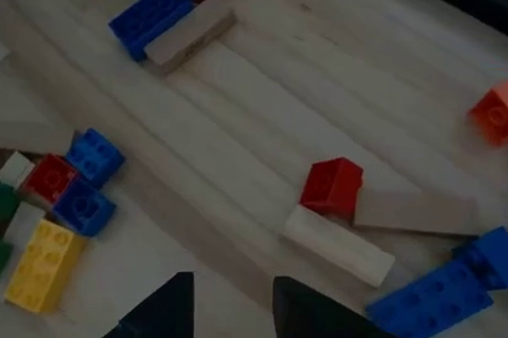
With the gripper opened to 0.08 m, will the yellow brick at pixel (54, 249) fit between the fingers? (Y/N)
Y
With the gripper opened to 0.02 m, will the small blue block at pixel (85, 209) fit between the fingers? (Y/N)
N
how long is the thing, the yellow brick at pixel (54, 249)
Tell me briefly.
That's around 0.062 m.
